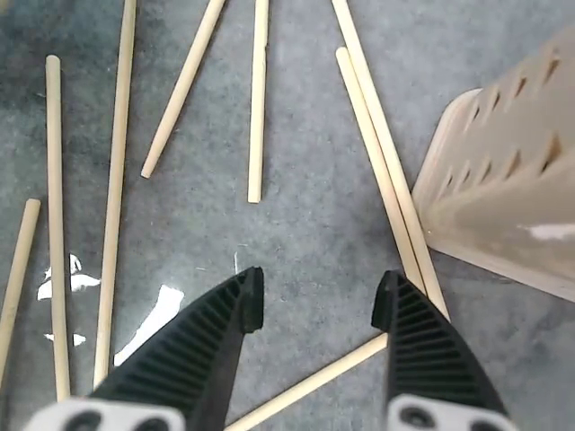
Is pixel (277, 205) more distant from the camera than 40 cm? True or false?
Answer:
False
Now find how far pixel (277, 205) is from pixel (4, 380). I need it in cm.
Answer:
15.4 cm
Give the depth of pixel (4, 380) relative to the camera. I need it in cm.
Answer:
18.9 cm
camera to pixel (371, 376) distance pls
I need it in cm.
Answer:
17.8 cm
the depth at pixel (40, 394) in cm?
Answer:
18.8 cm
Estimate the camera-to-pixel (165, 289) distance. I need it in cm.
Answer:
18.2 cm
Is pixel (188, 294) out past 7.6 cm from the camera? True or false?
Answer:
True
